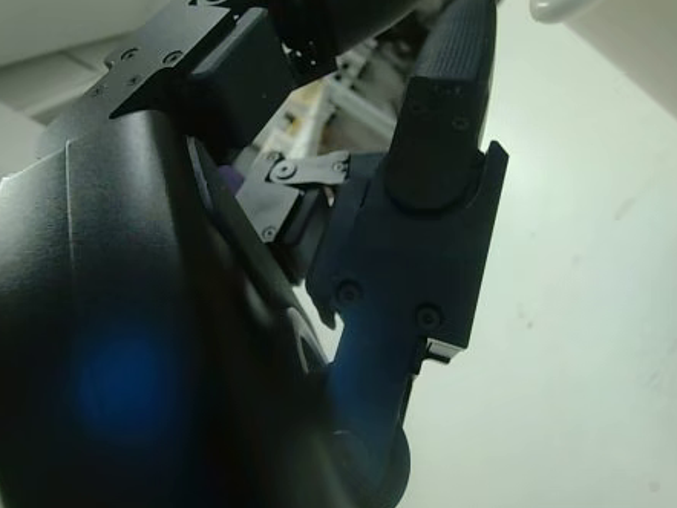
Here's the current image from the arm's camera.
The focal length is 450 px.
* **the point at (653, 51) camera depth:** 157 millimeters
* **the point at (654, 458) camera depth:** 189 millimeters
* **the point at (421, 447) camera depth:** 308 millimeters
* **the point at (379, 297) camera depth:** 81 millimeters
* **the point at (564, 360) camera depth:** 242 millimeters
